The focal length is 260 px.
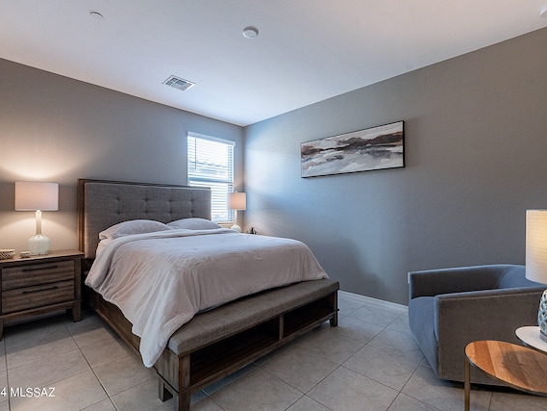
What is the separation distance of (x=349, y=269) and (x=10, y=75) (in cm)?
428

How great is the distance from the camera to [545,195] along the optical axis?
2141 mm

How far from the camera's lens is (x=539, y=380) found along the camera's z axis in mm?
1113

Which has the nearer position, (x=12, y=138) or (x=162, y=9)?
(x=162, y=9)

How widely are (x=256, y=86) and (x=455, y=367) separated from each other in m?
3.25

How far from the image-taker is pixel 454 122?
8.51 ft

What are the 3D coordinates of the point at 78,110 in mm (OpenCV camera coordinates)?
(-2274, -1110, 3130)

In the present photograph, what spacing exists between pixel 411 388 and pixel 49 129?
4.10 m

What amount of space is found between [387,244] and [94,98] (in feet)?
12.8

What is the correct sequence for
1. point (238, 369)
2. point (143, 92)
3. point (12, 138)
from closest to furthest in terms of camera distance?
point (238, 369)
point (12, 138)
point (143, 92)

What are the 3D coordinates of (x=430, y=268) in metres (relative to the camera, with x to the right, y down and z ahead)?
(1.64, 0.65, 2.73)

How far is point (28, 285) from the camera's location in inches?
96.4

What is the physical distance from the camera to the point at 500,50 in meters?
2.35

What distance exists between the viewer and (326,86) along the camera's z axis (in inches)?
128

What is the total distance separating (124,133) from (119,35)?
1.44 meters

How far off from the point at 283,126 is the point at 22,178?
10.6 ft

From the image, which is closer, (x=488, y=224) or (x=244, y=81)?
(x=488, y=224)

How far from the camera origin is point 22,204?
2.51 m

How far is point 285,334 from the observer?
2.11 meters

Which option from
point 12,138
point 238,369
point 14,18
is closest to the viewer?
point 238,369

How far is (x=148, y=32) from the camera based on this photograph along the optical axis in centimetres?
226

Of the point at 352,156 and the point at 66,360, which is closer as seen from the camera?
the point at 66,360

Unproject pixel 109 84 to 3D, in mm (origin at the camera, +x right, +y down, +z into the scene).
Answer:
(-1985, -1465, 3238)
